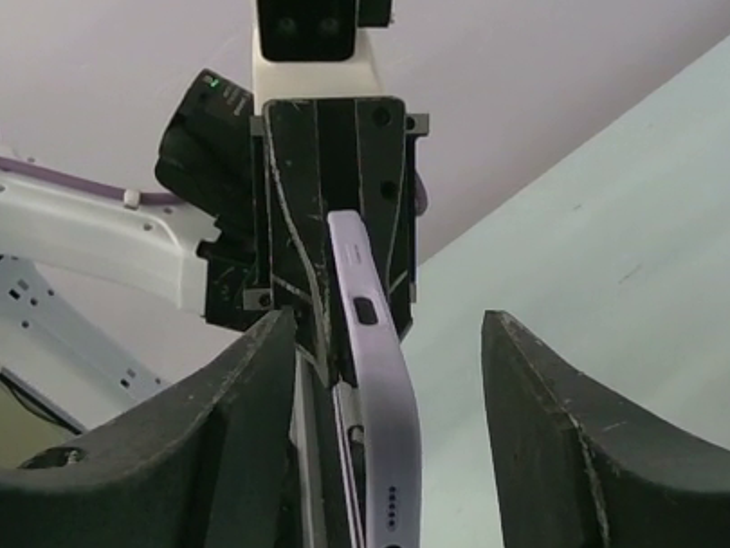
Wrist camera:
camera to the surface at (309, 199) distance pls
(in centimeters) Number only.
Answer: 27.8
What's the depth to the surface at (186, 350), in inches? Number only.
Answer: 36.3
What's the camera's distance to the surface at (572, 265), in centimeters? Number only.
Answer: 65.7
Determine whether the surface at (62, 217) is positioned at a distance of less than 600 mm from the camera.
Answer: Yes
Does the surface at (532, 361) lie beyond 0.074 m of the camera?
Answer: Yes
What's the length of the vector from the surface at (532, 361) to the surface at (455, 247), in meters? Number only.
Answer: 0.722
